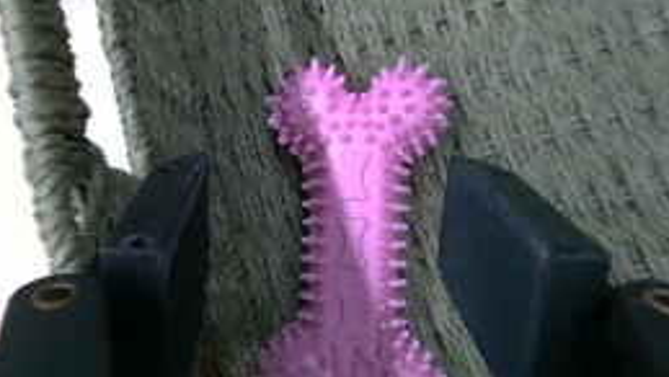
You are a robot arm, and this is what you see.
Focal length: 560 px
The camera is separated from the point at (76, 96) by ten centimetres.
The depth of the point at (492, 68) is twenty centimetres.
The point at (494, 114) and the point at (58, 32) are fifteen centimetres apart.
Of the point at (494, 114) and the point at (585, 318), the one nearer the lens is the point at (585, 318).
